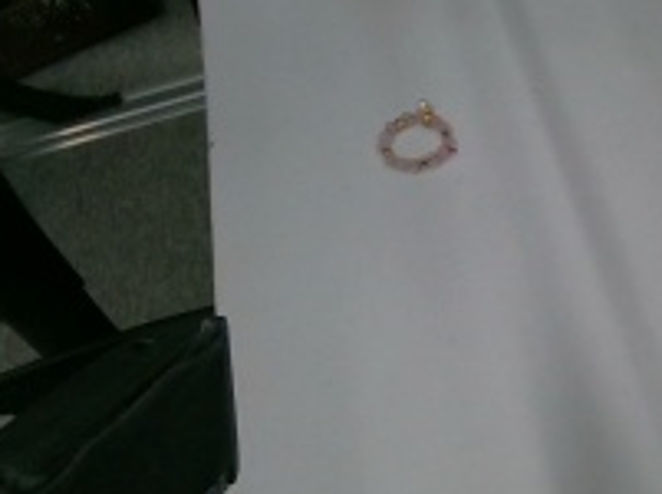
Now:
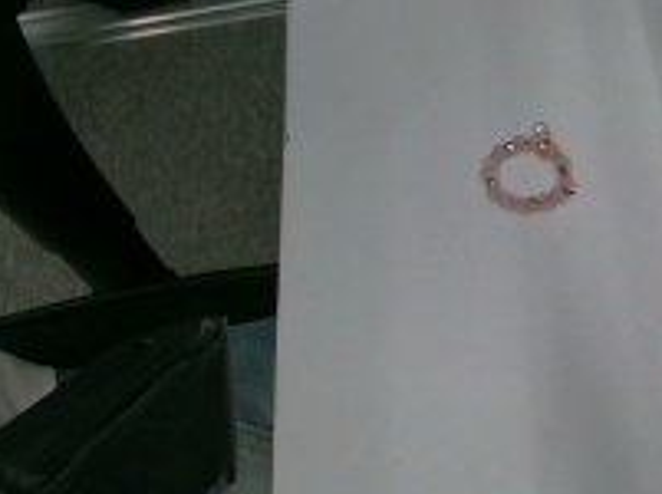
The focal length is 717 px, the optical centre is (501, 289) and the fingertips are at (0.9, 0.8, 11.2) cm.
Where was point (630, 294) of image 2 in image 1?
[511, 221]
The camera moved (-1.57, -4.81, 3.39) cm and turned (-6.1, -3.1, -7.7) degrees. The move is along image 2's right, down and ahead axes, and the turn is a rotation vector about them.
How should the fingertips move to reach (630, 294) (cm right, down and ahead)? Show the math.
Same point in image 1: (511, 221)
Lens distortion: small
Corrected for the turn = (511, 221) rotated by (6.1, 3.1, 7.7) degrees = (565, 147)
Disparity in y = 147 - 294 = -147 px
Pixels from centre = 147 - 289 = -142 px
Depth = (focal length * move down - pixels from centre * move ahead) / disparity = (717 * (-4.81) - (-142) * 3.39) / (-147) = (-3448.77 - (-481.38)) / (-147) = -2967.39 / (-147) = 20.2 cm
Right of the camera = (x - centre x) * depth / focal length = (630 - 501) * 20.2 / 717 = 3.6 cm
Down from the camera = (y - centre y) * depth / focal length = (294 - 289) * 20.2 / 717 = 0.1 cm
Offset = (right, down, depth) - fingertips = (3.6, 0.1, 20.2) - (0.9, 0.8, 11.2) = (2.7, -0.7, 9.0) cm
Between the fingers? no
